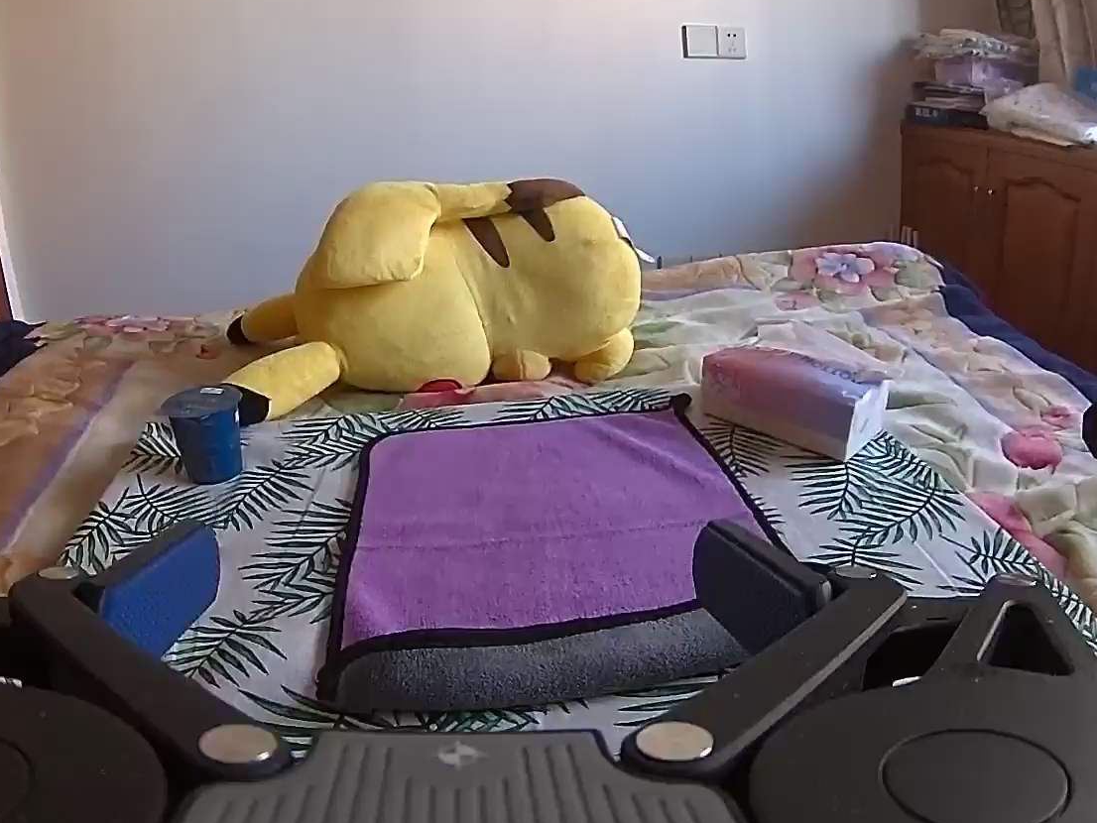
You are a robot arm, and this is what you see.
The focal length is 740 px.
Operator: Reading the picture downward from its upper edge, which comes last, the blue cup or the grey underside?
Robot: the grey underside
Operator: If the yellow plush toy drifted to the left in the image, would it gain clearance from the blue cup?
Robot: no
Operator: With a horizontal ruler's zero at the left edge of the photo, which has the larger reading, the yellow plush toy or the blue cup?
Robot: the yellow plush toy
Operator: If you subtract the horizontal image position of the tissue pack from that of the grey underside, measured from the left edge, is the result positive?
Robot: no
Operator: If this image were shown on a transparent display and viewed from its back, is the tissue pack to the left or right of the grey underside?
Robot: left
